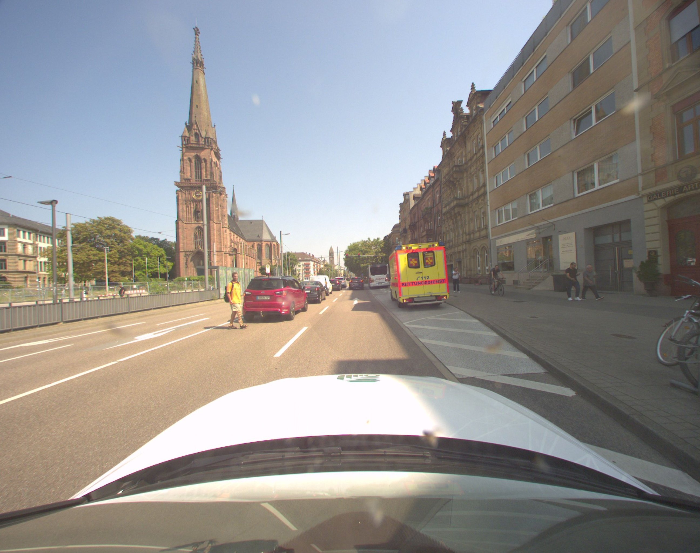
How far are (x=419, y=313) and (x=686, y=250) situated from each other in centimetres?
1119

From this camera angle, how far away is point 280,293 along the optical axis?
9074 millimetres

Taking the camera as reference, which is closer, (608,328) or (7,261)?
(608,328)

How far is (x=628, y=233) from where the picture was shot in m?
13.2

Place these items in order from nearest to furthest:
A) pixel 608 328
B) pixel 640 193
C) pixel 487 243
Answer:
pixel 608 328 → pixel 640 193 → pixel 487 243

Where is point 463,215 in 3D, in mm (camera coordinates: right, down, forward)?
(12676, -6819, 30626)

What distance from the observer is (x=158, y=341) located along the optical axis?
6.62m

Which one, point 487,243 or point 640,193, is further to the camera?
point 487,243

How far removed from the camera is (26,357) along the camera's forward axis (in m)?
5.79

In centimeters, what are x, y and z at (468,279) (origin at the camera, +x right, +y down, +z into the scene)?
(1294, 52, 2972)

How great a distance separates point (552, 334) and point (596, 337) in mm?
685

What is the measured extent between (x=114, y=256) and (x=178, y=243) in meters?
17.8

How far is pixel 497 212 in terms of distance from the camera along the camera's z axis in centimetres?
2426

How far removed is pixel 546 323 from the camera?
6.40 meters

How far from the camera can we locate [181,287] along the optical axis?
65.5 m

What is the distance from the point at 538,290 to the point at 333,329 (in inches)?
579

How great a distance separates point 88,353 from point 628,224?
840 inches

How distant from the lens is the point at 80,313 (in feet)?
34.7

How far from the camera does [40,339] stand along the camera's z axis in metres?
8.18

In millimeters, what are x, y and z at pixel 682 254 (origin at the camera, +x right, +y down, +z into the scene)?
(13367, -831, 10679)

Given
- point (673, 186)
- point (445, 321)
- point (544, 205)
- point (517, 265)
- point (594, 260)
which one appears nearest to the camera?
point (445, 321)

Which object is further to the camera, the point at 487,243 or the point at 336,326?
the point at 487,243

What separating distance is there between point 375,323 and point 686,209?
13399 millimetres
